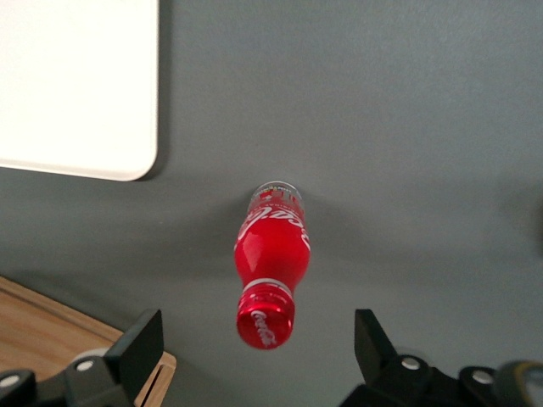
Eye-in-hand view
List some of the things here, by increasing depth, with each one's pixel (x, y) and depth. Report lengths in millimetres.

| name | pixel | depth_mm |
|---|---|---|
| red Coca-Cola bottle | [272, 250] | 192 |
| white tray | [79, 78] | 283 |

